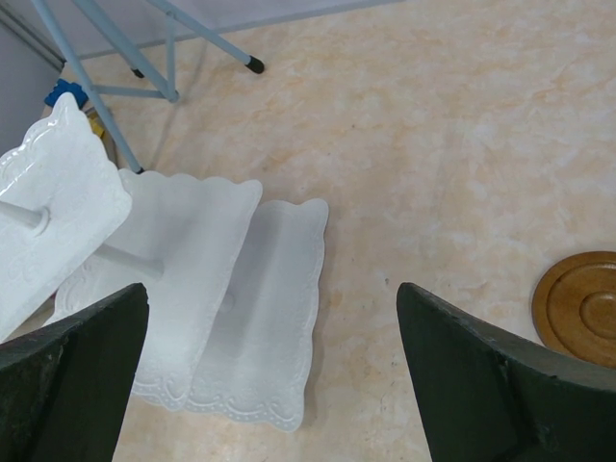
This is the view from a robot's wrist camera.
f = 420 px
distance camera the coaster at (611, 313)
Roughly is fine. Approximately 358 millimetres
Compute the depth of the spot at pixel (283, 333) in camera coordinates. Roughly is fine. Approximately 446 millimetres
does the spot at pixel (467, 78) sit closer to the lens than the spot at pixel (141, 62) does Yes
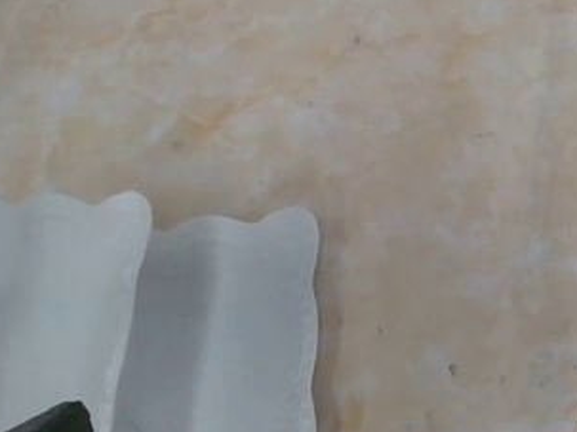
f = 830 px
distance camera the spot at pixel (358, 339)
Roughly is fine. Approximately 431 millimetres
Compute the depth of the spot at pixel (520, 290) in camera coordinates. Roughly is fine. Approximately 407 millimetres
does the spot at pixel (465, 48) sit closer to the lens than the spot at pixel (63, 214) does No
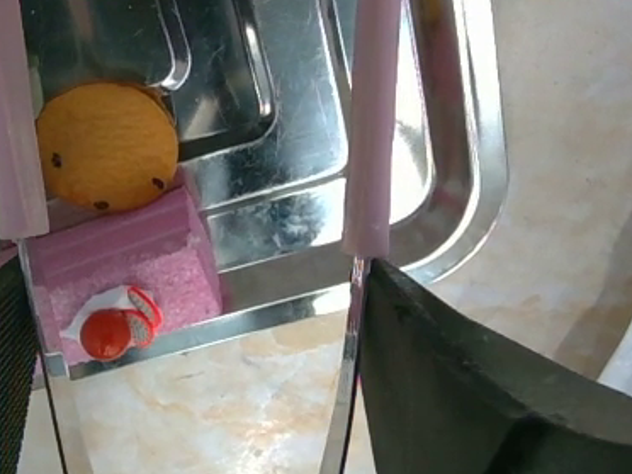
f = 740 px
distance camera the orange pastry at (106, 148)
Roughly is fine. Approximately 207 millimetres
Compute the depth of the pink pastry at (119, 272) in camera coordinates. Roughly is fine. Approximately 200 millimetres
does the tray at (442, 26) sit closer to the lens than the spot at pixel (162, 439) does Yes
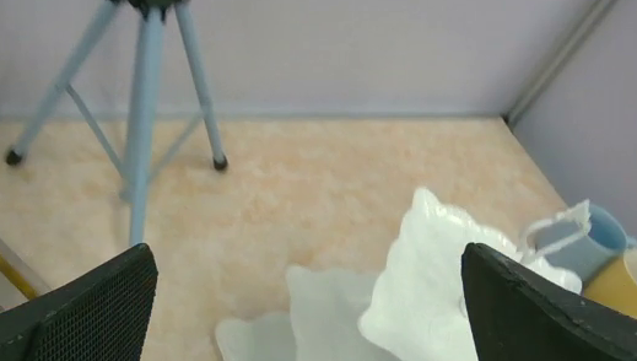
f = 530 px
distance camera the spot at pixel (481, 265)
Roughly is fine. Approximately 133 millimetres
Compute the depth of the spot at pixel (135, 183) in camera coordinates. Roughly is fine. Approximately 477 millimetres
does the spot at pixel (130, 314) sit closer to the lens than the spot at pixel (459, 114) does Yes
